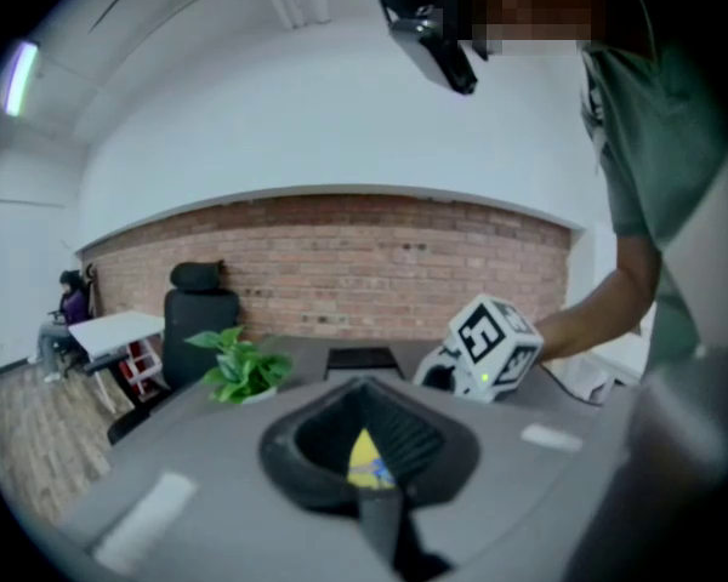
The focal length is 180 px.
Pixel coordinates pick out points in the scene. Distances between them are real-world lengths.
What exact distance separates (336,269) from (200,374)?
2.710ft

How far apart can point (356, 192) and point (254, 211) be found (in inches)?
20.31

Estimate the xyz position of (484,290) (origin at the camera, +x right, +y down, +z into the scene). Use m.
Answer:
(0.604, -0.002, 0.824)

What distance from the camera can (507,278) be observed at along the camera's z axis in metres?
0.81

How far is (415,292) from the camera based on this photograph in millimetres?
829

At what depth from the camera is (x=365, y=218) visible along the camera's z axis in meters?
0.79

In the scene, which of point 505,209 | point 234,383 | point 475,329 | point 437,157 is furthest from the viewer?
point 505,209

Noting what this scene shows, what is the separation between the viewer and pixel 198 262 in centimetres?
81.5

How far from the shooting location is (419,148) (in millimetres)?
609

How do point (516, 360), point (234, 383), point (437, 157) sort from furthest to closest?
1. point (437, 157)
2. point (234, 383)
3. point (516, 360)

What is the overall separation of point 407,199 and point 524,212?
2.028ft

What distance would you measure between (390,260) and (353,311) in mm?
287

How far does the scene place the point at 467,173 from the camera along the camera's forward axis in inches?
24.39

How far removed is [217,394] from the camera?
26.8 centimetres

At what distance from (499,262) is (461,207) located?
0.34 metres

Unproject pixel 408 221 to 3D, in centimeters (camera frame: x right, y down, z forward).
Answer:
(20.1, -31.5, 78.5)

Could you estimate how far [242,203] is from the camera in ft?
2.54

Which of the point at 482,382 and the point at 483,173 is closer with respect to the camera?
the point at 482,382

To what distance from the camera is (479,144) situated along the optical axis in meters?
0.60

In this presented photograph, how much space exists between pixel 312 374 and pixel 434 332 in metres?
0.60

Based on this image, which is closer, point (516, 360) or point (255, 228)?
point (516, 360)

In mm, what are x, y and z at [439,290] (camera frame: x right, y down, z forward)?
(357, -2, 827)

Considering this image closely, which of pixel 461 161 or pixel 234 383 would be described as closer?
pixel 234 383
